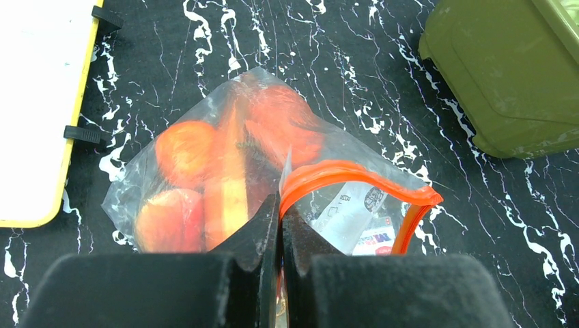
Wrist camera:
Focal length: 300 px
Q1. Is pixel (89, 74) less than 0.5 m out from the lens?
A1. Yes

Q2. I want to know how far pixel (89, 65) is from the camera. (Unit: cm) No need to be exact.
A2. From where the picture was taken, pixel (89, 65) is about 32 cm away.

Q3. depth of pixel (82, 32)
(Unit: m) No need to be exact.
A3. The camera sees pixel (82, 32) at a depth of 0.32 m.

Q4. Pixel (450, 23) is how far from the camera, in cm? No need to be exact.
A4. From the lens, pixel (450, 23) is about 35 cm away.

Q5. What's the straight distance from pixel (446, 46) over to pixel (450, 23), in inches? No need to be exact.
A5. A straight line from pixel (446, 46) to pixel (450, 23) would be 1 in long.

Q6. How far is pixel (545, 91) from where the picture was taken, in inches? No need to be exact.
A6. Pixel (545, 91) appears at a camera distance of 11 in.

